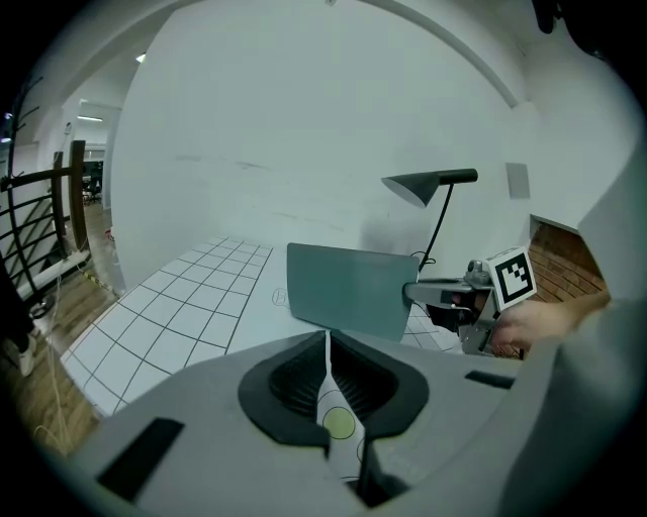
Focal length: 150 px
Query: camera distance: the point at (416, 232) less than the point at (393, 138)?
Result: No.
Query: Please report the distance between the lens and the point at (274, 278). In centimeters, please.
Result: It's about 42.0 cm away.
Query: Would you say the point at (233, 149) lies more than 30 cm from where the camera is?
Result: Yes.
